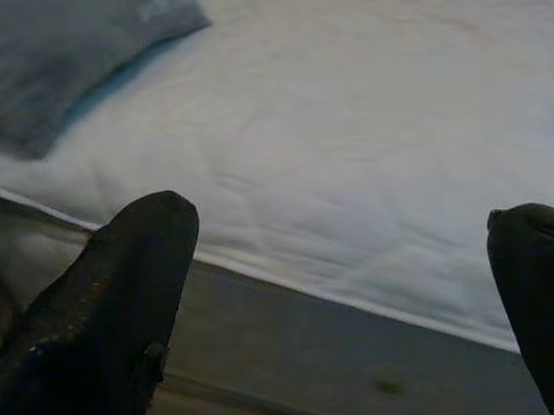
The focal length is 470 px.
[INFO] estimated depth of the surface at [0, 299]: 25.2 inches
[INFO] depth reading for the surface at [19, 43]: 19.4 inches
[INFO] the surface at [77, 28] distance from lens: 21.2 inches
[INFO] the surface at [453, 197] depth estimate: 15.7 inches
[INFO] the surface at [325, 270] or the surface at [114, 233] in front: The surface at [114, 233]
[INFO] the surface at [261, 353] range from camera: 20.4 inches
